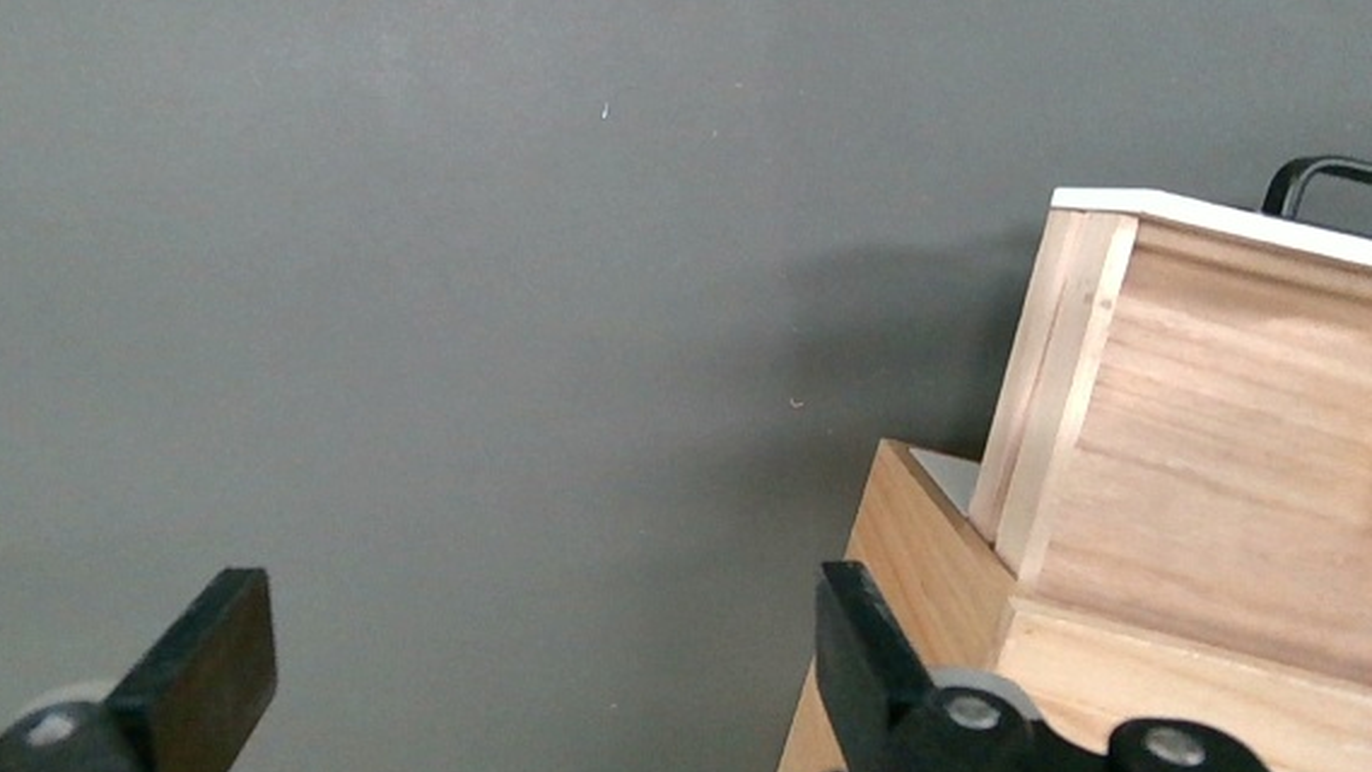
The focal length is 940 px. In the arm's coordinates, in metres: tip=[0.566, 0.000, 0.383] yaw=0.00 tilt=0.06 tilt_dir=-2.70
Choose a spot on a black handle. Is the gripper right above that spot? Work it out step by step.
Black handle: at (1300, 172)
Going straight down, the gripper lands at: (627, 302)
Error right in the picture ≈ 0.286 m
Error up in the picture ≈ 0.072 m
Picture right, in the arm's axes = (cos(yaw), sin(yaw)) = (cos(0.00), sin(0.00)) = (1.000, 0.000)
Picture up, in the arm's axes = (-sin(yaw), cos(yaw)) = (0.000, 1.000)
Move = error right × picture right + error up × picture up = 0.286 × (1.000, 0.000) + 0.072 × (0.000, 1.000) = (0.286, 0.072) m
New position = tip + move = (0.566, 0.000) + (0.286, 0.072) = (0.852, 0.072) m
Length of the move = √(0.286² + 0.072²) = 0.295 m
Lined up (within 0.02 m)? 0.295 ≥ 0.02, so no
